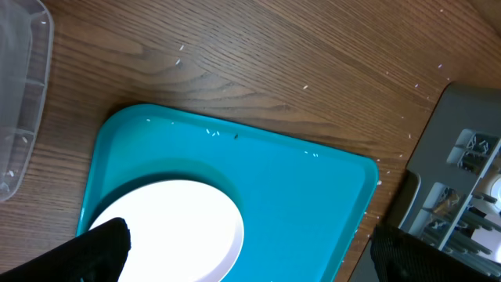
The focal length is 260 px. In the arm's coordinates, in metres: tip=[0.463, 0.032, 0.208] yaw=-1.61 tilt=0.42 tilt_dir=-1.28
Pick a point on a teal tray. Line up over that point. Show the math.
Teal tray: pixel (298, 184)
Where the gripper would land: (176, 117)
Error right in the image ≈ 0.165 m
Error up in the image ≈ -0.115 m
Image right, in the arm's axes = (cos(yaw), sin(yaw)) = (cos(-1.61), sin(-1.61)) = (-0.039, -0.999)
Image up, in the arm's axes = (-sin(yaw), cos(yaw)) = (0.999, -0.039)
Move = error right × image right + error up × image up = 0.165 × (-0.039, -0.999) + (-0.115) × (0.999, -0.039) = (-0.121, -0.160) m
New position = tip + move = (0.463, 0.032) + (-0.121, -0.160) = (0.342, -0.128) m
Distance to move = √((-0.121)² + (-0.160)²) = 0.201 m
Lined up already (within 0.02 m)? 0.201 ≥ 0.02, so no
